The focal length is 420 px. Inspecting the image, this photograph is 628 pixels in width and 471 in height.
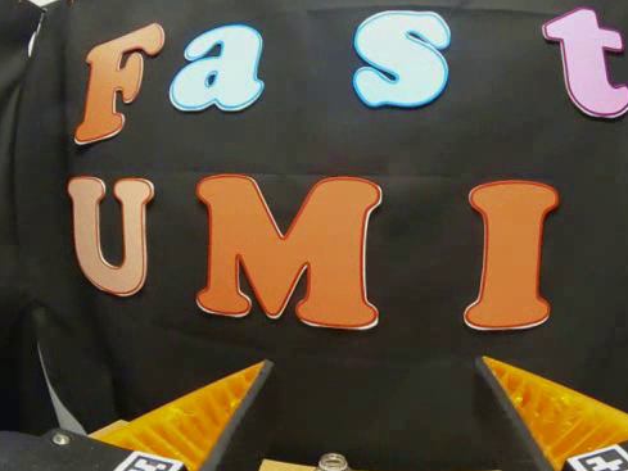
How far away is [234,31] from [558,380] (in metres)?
1.05

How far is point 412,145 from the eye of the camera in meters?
0.70

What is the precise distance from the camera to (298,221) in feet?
2.46

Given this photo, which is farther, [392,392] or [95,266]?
[95,266]

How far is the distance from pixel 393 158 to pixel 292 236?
0.24m

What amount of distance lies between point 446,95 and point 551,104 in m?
0.21

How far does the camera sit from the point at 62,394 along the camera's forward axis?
0.87 m

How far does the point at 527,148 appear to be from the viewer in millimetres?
656

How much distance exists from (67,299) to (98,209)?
26.0 centimetres

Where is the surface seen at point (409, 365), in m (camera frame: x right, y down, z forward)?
(0.167, 0.278, 0.720)

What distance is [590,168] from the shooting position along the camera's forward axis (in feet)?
2.06

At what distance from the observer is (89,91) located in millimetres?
841

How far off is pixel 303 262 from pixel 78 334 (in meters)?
0.61

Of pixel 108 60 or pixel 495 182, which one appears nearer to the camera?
pixel 495 182

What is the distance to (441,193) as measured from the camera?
693 mm

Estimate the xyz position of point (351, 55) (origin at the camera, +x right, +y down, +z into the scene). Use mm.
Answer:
(65, -392, 726)

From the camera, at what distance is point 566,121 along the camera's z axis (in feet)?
2.09

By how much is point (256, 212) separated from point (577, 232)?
23.49 inches

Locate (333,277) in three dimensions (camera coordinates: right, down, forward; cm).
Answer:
(3.3, 8.7, 73.9)

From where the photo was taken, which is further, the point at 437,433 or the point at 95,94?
the point at 95,94

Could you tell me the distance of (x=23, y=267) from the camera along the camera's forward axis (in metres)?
0.78
